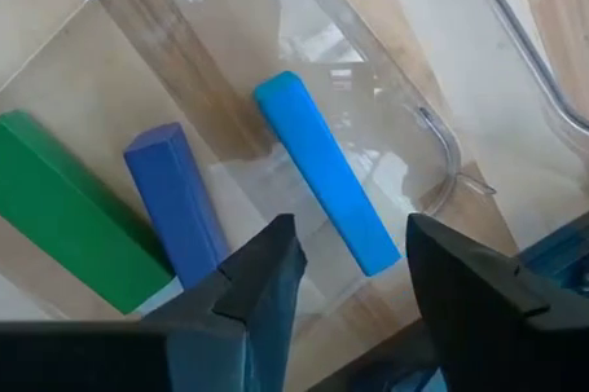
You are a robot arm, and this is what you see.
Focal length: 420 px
Input: Would a rightward swipe starting at the green block located at (14, 166), as seen by the camera, head toward the blue block located at (290, 111)?
Output: yes
Input: Splitting the image with a vertical line between the blue block located at (290, 111) and the green block located at (14, 166), is the blue block located at (290, 111) in the left or right part?
Output: right
